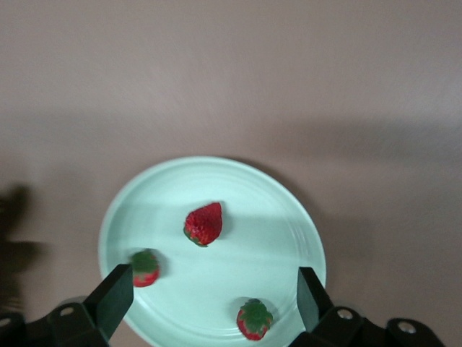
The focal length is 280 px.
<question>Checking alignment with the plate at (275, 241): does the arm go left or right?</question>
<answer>Hmm, right.</answer>
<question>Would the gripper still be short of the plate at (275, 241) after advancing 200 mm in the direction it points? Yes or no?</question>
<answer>No.</answer>
